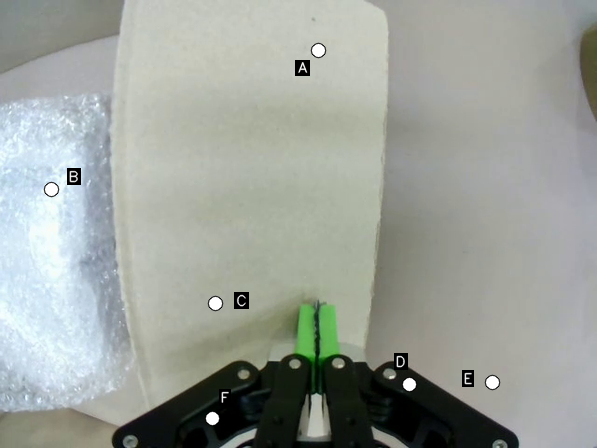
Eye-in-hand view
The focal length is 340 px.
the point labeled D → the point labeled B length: 0.19 m.
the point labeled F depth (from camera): 0.09 m.
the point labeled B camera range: 0.14 m.
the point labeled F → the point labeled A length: 0.14 m.
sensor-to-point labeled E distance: 0.22 m.
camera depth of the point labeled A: 0.12 m.
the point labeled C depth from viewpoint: 0.12 m.
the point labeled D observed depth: 0.09 m.
